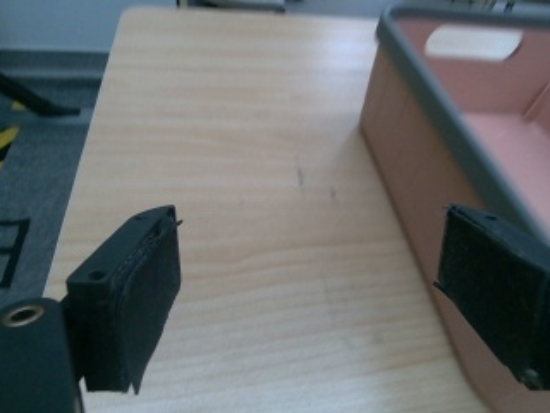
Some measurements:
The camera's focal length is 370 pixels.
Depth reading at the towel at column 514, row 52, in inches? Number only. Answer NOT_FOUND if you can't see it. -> NOT_FOUND
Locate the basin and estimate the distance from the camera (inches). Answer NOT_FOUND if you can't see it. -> column 458, row 147, 6.8 in
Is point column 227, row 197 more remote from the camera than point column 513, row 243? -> yes
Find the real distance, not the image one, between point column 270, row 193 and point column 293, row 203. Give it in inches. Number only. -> 0.7
